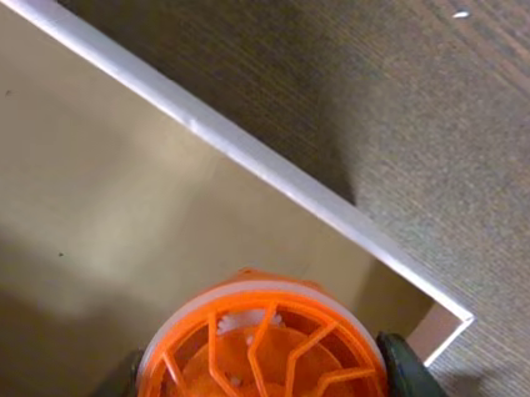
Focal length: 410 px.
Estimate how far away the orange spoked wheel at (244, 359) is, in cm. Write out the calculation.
Physical span ≈ 4.9 cm
Edge pixels: (143, 359), (380, 359)
Span in pixels = 380 − 143 = 237 px
Depth = focal length × physical span / span in pixels = 410 × 4.9 / 237 = 8.5 cm
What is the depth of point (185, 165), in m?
0.190
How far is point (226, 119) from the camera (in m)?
0.183
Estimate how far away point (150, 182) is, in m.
0.192
